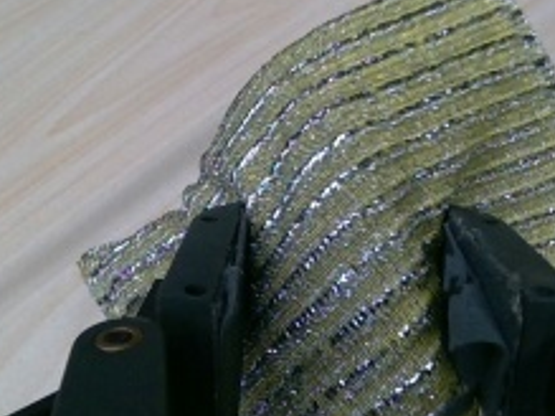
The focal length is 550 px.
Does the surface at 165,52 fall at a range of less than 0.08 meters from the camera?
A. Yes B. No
B.
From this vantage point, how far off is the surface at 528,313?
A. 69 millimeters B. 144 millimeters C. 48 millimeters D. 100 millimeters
A.
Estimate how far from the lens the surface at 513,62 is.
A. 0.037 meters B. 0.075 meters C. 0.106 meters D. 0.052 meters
C.
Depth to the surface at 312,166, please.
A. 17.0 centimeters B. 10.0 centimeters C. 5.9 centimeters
B.
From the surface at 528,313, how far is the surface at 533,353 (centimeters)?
0.6 centimeters
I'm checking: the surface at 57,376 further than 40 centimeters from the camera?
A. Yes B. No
B.
